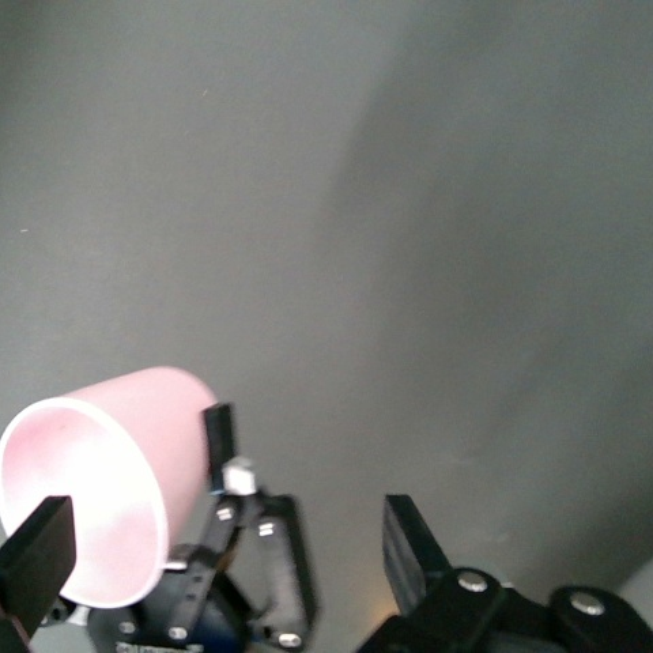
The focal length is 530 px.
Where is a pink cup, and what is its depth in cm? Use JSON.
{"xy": [106, 461], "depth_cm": 24.0}
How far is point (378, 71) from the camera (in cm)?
51.2
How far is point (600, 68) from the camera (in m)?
0.510
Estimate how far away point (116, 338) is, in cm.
62.2
